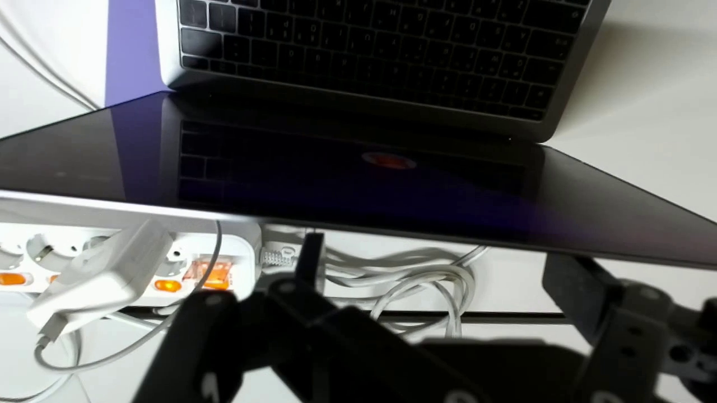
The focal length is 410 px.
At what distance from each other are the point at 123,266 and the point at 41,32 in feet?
0.569

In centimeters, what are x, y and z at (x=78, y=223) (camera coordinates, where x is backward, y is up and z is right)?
(-32.4, -1.5, -22.2)

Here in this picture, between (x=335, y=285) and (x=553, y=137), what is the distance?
0.773 feet

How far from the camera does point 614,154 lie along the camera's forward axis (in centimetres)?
35.7

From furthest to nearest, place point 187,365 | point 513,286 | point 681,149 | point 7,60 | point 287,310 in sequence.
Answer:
point 513,286
point 681,149
point 7,60
point 287,310
point 187,365

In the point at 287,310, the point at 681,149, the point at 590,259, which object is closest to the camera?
the point at 287,310

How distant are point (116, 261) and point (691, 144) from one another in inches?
18.13

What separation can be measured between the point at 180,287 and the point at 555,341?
0.410 m

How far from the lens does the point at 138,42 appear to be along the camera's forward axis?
11.36 inches

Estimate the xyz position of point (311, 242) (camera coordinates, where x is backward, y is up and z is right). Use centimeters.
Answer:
(-14.3, -1.4, -1.7)

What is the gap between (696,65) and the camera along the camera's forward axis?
320mm

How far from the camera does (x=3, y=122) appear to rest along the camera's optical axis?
0.315 metres

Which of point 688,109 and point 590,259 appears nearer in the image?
point 590,259

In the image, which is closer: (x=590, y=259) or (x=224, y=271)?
(x=590, y=259)

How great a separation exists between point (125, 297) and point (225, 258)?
3.43 inches

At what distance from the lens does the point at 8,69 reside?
294 mm

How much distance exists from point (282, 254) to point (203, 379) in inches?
11.29

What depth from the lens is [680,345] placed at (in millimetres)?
113

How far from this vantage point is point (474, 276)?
41.8cm

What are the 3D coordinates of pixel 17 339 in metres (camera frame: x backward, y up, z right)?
(-0.432, -0.143, -0.360)

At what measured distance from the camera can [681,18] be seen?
0.302 metres

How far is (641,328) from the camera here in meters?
0.093

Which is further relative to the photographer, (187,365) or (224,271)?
(224,271)
